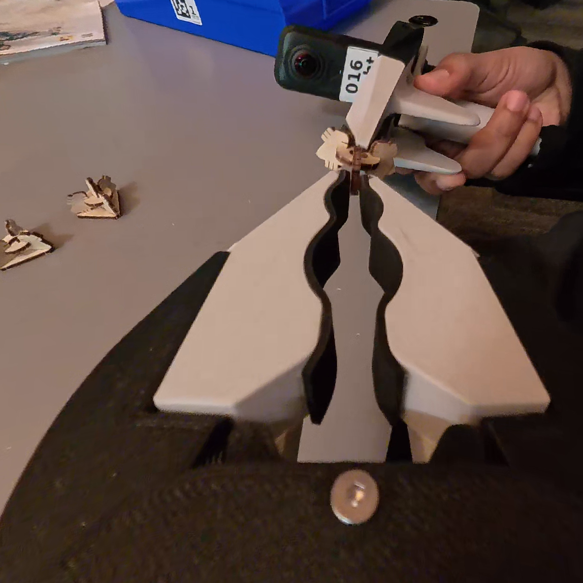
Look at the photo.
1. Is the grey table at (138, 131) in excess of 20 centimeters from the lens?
Yes
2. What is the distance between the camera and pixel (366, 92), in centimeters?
16.9 centimeters
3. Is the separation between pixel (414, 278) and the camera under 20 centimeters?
Yes
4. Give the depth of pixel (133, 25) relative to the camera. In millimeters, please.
494 millimeters
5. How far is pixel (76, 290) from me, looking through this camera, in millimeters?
266 millimeters
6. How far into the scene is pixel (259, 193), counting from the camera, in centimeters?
29.1 centimeters
